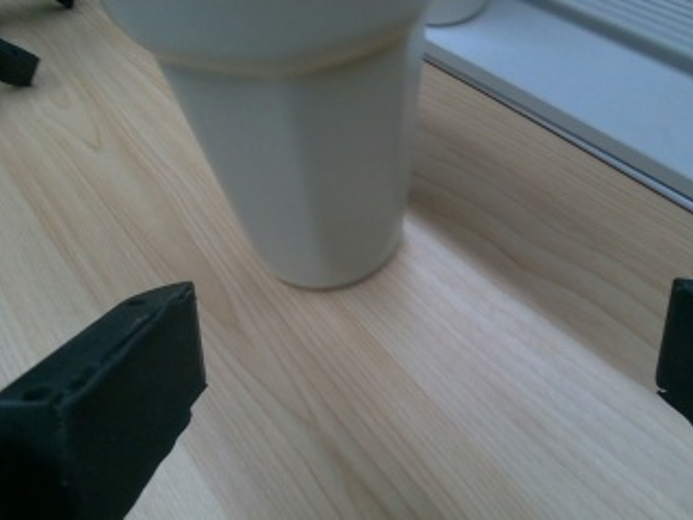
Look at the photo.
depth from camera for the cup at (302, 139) Depth: 12.9 cm.
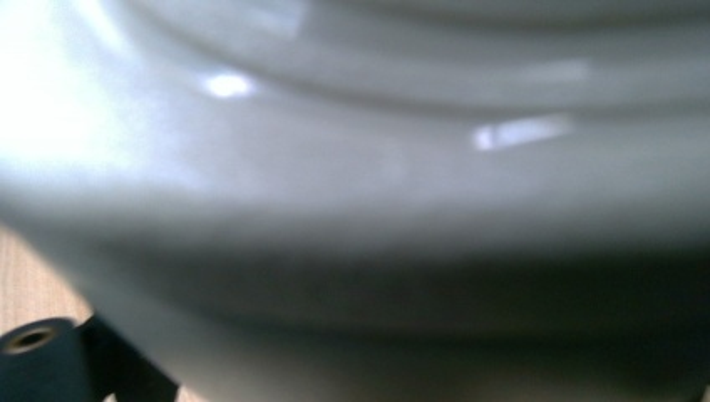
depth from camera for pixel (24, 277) Depth: 19.0 cm.
